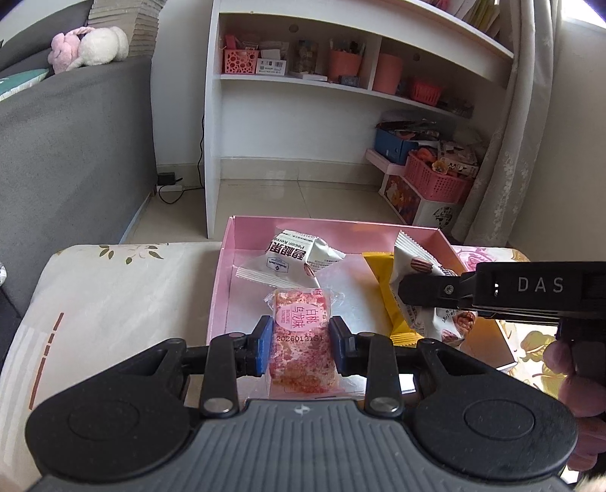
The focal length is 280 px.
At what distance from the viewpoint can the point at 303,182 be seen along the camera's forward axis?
1178mm

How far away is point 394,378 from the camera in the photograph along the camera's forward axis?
7.1 cm

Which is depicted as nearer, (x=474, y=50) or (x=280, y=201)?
(x=474, y=50)

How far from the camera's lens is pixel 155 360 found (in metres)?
0.081

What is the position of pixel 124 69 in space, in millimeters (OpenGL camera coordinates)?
(-453, 482, -497)

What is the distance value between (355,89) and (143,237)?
2.659 feet

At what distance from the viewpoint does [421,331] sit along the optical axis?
0.157m

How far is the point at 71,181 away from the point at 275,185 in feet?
2.713

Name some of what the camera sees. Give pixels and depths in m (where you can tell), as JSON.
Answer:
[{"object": "grey sofa", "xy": [72, 139], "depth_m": 0.363}, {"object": "low table", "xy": [113, 298], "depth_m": 0.234}, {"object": "pink box", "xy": [222, 288]}]

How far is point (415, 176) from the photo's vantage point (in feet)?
3.043

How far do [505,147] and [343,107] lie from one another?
640 mm

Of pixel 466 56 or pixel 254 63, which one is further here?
pixel 254 63

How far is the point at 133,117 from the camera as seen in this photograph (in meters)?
0.636

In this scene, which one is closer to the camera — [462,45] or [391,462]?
[391,462]

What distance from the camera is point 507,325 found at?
27.6cm

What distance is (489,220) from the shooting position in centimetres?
74.3

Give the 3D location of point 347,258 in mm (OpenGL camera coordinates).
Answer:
(54, -1, -325)

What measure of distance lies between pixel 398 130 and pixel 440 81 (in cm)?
33.3
